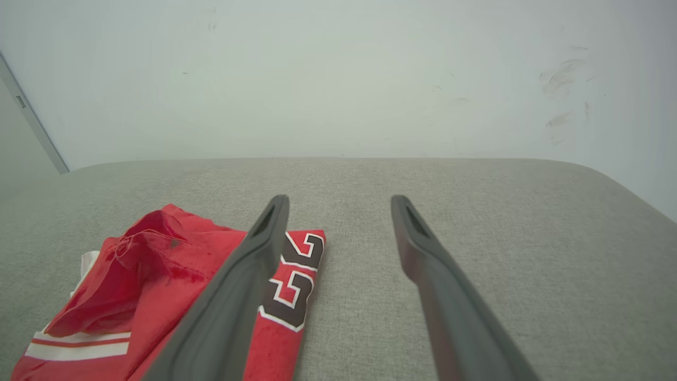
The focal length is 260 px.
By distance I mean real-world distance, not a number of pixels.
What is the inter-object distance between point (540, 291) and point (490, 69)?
478 millimetres

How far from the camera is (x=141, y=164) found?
0.561 meters

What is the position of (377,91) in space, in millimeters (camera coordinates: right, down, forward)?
(93, -215, 583)

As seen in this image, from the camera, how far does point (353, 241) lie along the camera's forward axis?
0.894 ft

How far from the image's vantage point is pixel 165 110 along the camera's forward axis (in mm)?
700

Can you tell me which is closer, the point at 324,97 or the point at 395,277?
the point at 395,277

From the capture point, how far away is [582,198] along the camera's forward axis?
324 mm

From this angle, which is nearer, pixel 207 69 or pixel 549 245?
pixel 549 245

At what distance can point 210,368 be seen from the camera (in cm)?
5.2

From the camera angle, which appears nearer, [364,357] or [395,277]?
[364,357]

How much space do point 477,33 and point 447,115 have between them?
165mm

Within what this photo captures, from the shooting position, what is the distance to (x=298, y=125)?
651 mm

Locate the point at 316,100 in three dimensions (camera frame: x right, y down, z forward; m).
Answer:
(-0.048, -0.205, 0.615)

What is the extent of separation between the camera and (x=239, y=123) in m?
0.677

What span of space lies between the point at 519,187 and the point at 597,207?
8.8 centimetres

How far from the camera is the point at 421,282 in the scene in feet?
0.248

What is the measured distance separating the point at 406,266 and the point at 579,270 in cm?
25.0

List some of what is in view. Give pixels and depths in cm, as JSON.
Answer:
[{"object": "garment", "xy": [158, 275], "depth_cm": 20.7}]
